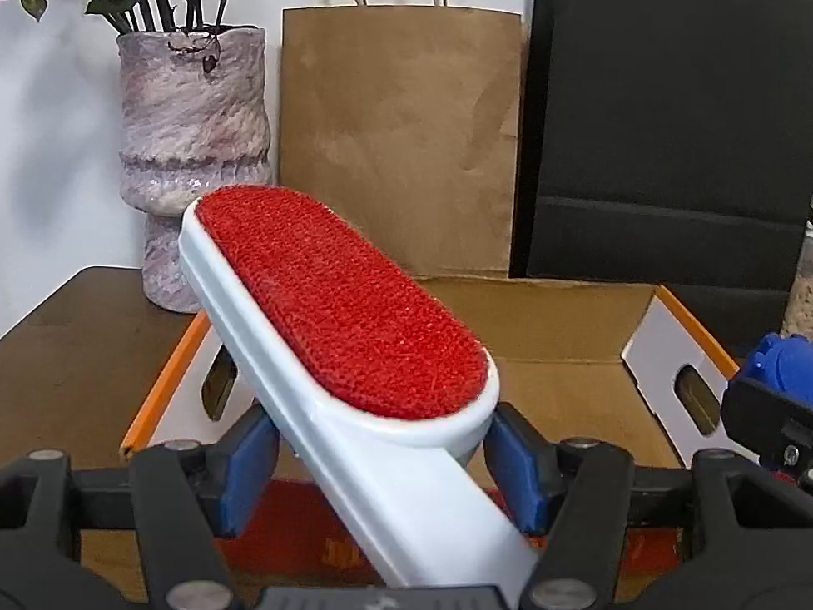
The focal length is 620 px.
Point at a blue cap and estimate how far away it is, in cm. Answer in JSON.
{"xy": [803, 378], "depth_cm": 15.7}
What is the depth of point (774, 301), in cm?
48.0
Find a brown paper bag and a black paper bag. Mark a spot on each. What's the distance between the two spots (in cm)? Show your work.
Brown paper bag: at (401, 141), depth ≈ 50.8 cm
Black paper bag: at (677, 123), depth ≈ 44.4 cm
Difference in the image plane ≈ 21.8 cm
Depth difference = 50.8 - 44.4 = 6.4 cm
Total distance = √(difference in the image plane² + depth difference²) = √(21.8² + 6.4²) = 22.7 cm
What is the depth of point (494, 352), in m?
0.480
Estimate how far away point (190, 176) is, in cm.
47.1
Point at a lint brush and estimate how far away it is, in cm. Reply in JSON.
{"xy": [339, 309], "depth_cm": 15.1}
